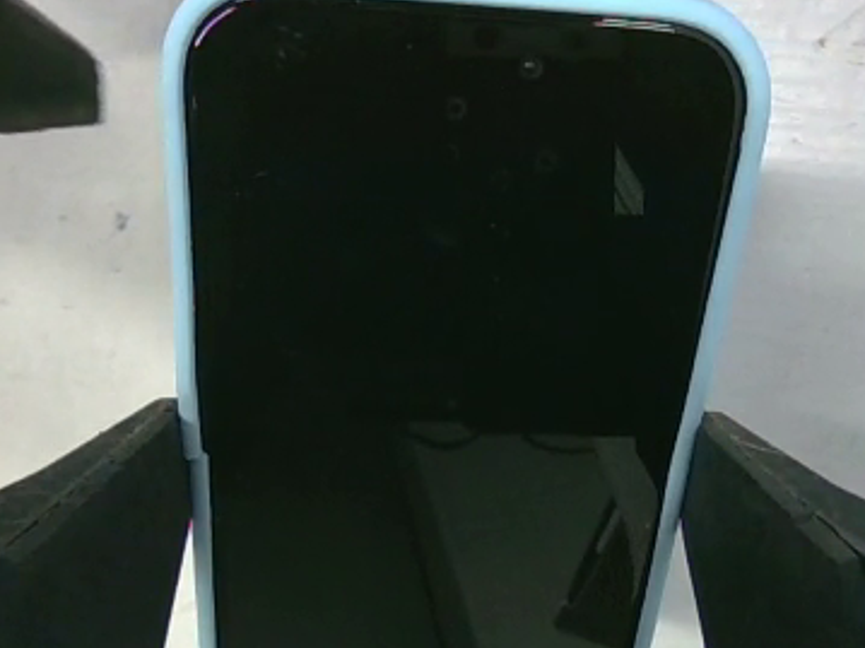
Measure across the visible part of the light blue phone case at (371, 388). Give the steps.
Real size ≈ 7.4 cm
Opposite edges: (179, 376), (701, 411)
Size in the image = √((701 − 179)² + (411 − 376)²) = 523 px
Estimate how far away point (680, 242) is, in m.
0.125
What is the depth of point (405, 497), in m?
0.142
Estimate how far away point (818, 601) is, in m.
0.093
